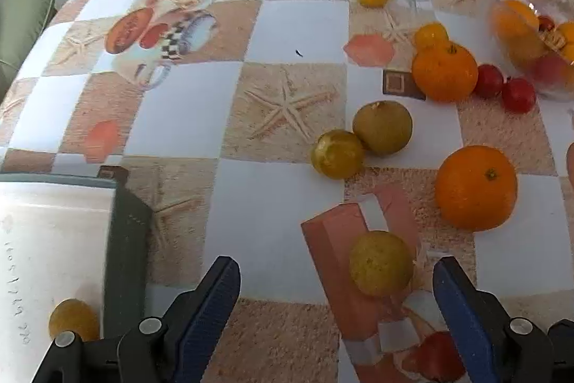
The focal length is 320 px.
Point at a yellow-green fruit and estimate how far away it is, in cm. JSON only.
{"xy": [380, 263], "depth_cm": 11.8}
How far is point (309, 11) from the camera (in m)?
0.204
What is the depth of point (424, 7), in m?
0.213
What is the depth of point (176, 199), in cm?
14.6
